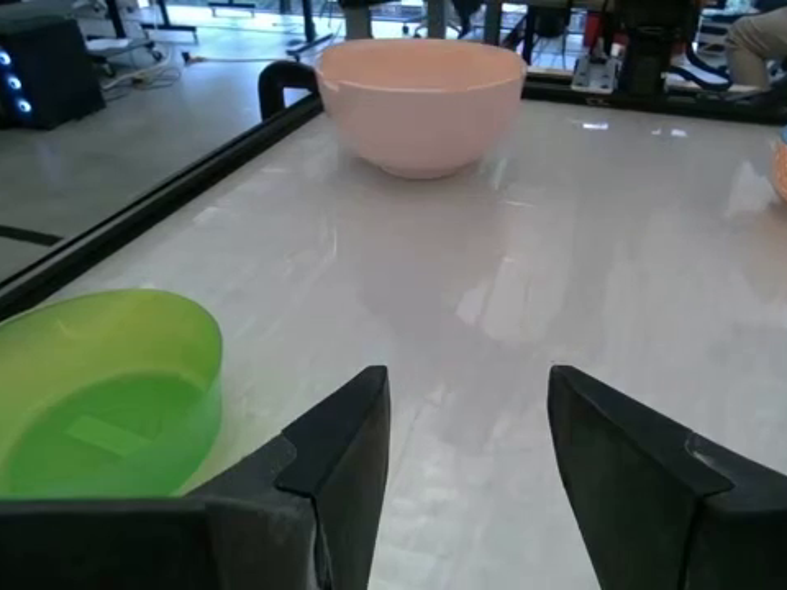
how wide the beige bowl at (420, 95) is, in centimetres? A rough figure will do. Roughly 16 centimetres.
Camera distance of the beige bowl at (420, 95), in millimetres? The camera is 406 millimetres from the beige bowl at (420, 95).
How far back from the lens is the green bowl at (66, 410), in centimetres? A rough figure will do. 26 centimetres.
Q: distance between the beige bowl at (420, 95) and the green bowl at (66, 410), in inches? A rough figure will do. roughly 12 inches
